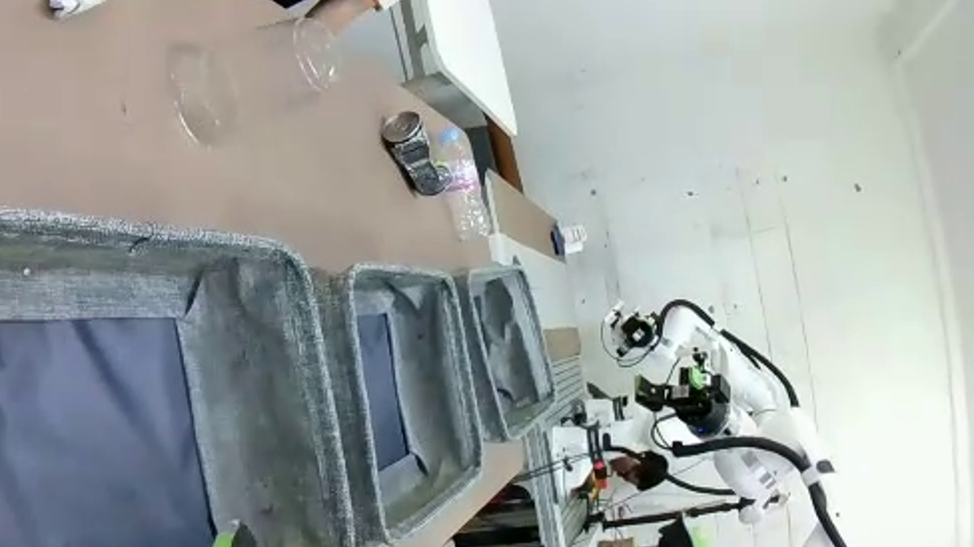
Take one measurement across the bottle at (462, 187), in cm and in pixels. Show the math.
Real size ≈ 17.5 cm
Endpoints: (444, 130), (478, 237)
Size in pixels = √((478 - 444)² + (237 - 130)²) = 112 px
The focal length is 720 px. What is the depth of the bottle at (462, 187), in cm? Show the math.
Distance = focal length · real size / size in pixels = 720 · 17.5 / 112 = 112.5 cm
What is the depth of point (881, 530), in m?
3.21
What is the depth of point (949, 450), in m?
3.04
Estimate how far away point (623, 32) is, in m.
3.46
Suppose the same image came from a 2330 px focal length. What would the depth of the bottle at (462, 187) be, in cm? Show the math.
Distance = focal length · real size / size in pixels = 2330 · 17.5 / 112 = 364.1 cm
